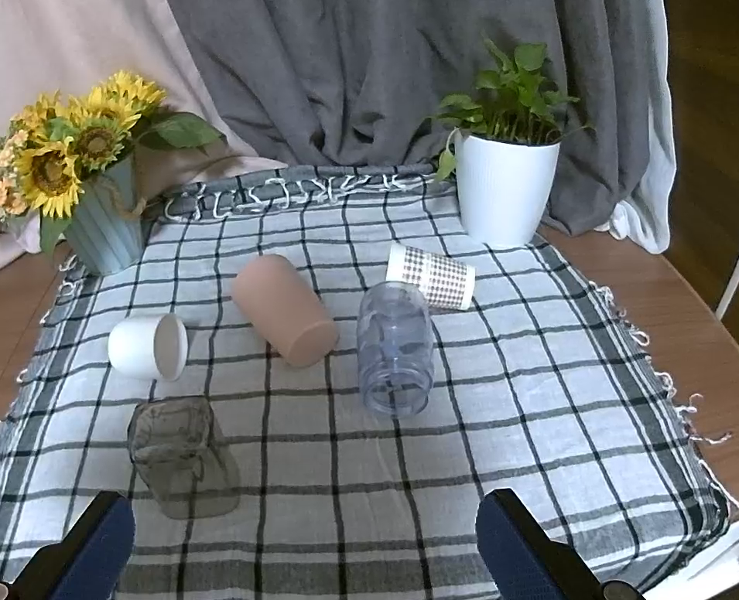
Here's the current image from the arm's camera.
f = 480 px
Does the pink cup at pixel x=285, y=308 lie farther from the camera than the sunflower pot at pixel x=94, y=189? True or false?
False.

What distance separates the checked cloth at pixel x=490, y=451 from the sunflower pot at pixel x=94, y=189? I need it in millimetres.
Somewhere around 547 millimetres.

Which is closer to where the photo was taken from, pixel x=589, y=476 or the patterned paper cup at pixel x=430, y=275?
Closer: pixel x=589, y=476

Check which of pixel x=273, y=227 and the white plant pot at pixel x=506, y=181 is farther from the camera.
Pixel x=273, y=227 is further.

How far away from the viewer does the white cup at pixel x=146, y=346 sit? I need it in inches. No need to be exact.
I'd estimate 16 inches.

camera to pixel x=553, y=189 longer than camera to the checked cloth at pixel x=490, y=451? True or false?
True.

